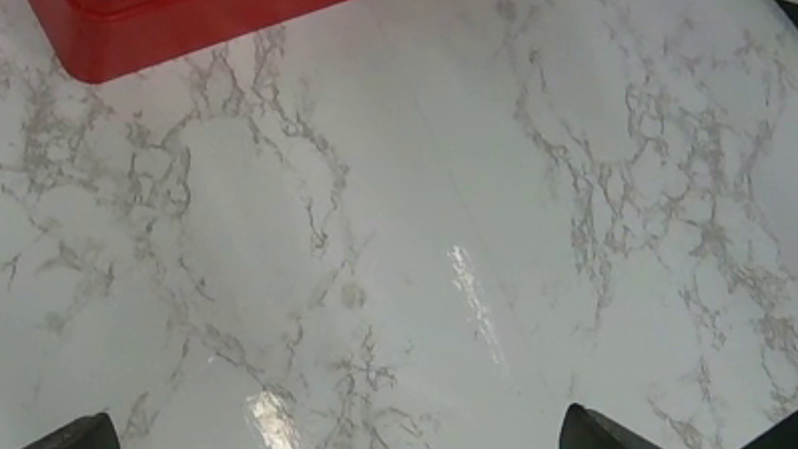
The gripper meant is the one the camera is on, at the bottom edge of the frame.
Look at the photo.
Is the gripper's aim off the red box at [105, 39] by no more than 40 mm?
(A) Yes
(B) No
B

